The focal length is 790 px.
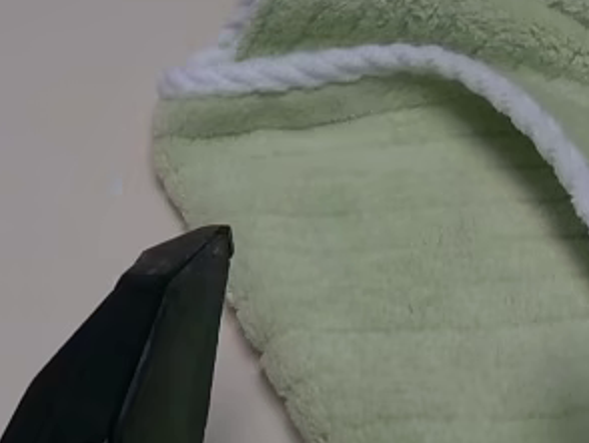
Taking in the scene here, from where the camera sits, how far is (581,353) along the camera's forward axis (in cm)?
15.7

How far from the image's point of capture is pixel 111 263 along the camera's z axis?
18.2cm

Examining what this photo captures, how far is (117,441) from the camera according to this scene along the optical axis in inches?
3.02

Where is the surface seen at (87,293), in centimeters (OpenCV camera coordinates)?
(-4.4, 1.5, 17.7)

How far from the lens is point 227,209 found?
194mm

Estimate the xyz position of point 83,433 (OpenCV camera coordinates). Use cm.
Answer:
(-1.9, 2.0, 7.7)

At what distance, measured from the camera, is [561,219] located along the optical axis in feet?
0.602

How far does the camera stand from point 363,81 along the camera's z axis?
206mm

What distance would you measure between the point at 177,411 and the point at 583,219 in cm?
11.0

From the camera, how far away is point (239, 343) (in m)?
0.178

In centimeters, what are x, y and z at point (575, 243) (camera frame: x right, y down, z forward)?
(6.5, 0.5, 17.8)

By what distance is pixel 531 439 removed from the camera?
0.145 meters

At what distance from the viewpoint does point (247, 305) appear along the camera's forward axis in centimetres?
17.6
